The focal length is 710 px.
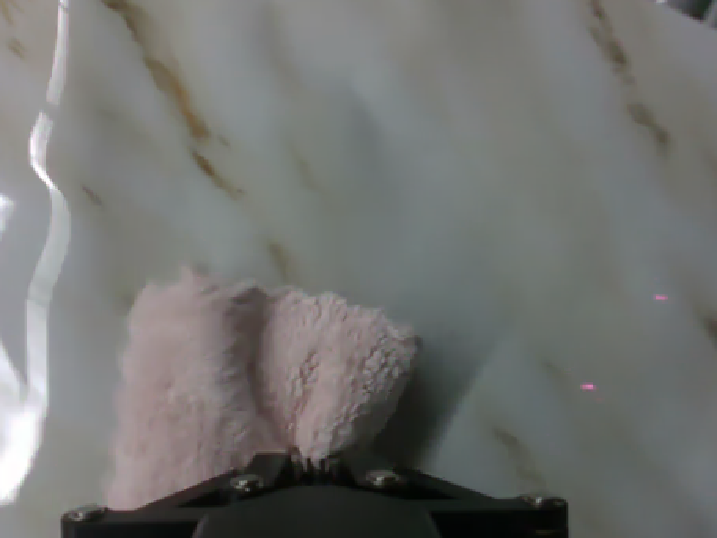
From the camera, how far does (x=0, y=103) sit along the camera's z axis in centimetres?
28.2

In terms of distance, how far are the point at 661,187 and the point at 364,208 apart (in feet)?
0.40

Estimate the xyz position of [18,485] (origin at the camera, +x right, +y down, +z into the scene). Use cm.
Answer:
(-12.9, 8.2, 26.6)

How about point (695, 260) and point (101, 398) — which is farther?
point (695, 260)

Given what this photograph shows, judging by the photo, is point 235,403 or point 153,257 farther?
point 153,257

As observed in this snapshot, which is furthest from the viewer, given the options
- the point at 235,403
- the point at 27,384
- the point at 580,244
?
the point at 580,244

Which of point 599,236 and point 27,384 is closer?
point 27,384

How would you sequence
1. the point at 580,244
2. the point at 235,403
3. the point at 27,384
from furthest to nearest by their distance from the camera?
the point at 580,244 → the point at 27,384 → the point at 235,403

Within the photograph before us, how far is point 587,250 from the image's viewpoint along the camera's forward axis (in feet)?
0.96

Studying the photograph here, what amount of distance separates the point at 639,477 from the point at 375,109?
0.18 meters

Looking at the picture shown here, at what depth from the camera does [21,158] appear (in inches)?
11.04

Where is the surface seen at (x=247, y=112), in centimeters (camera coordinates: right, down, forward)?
(-4.6, -6.4, 29.0)

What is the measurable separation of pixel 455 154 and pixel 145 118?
0.13 m

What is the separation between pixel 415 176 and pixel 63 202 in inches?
5.60

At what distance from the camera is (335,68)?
0.29 metres

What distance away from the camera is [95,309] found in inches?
10.85

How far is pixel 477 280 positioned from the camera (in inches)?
11.34

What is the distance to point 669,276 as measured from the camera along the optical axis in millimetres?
295

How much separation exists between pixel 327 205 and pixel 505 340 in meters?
0.09

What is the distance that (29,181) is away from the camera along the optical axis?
0.28m

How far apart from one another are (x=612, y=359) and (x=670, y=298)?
0.115ft

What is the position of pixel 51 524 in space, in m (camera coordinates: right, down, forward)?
(-0.116, 0.096, 0.265)

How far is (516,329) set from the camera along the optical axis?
0.29 metres
